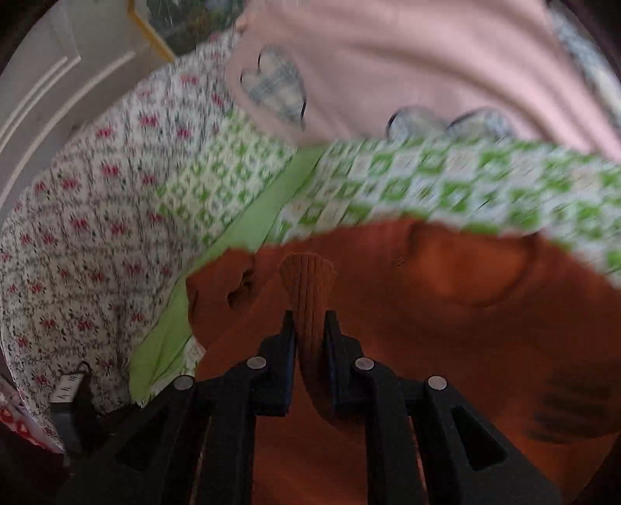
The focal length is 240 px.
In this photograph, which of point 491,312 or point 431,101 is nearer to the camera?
point 491,312

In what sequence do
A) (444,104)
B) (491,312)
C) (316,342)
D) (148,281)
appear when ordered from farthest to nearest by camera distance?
(148,281), (444,104), (491,312), (316,342)

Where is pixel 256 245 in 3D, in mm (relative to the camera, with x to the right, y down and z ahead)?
(-95, -21, 434)

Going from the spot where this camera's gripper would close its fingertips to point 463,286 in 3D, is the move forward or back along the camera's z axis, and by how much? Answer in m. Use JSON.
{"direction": "forward", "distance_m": 0.037}

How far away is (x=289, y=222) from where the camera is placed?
1.257 ft

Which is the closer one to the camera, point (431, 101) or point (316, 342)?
point (316, 342)

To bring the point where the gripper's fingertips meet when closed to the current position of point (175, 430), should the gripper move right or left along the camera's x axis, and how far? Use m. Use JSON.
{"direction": "left", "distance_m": 0.038}

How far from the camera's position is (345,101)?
339 mm

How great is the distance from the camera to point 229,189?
53.5 cm

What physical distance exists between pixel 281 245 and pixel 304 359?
253 millimetres

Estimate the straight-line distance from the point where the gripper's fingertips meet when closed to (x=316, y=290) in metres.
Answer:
0.03

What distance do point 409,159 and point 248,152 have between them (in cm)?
38.6

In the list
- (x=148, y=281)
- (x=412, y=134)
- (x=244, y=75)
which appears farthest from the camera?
(x=148, y=281)

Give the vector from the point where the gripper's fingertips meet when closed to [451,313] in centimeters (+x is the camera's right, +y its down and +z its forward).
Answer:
(11.3, 0.8, 3.4)

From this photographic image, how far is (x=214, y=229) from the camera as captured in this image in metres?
0.56

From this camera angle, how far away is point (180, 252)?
567mm

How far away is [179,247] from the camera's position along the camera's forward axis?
566 millimetres

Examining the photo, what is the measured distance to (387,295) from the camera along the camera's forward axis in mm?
209

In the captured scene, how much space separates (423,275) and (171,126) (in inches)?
23.29

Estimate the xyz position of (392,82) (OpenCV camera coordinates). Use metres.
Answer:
(0.114, -0.236, 0.247)

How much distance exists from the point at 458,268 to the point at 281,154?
482 millimetres

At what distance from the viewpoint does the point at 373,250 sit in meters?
0.24

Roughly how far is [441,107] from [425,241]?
0.645 feet

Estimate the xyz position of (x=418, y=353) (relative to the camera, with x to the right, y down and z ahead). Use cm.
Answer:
(8.4, 7.4, 15.9)

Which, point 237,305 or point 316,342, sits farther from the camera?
point 237,305

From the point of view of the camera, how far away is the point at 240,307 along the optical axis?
0.33 metres

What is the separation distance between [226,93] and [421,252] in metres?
0.60
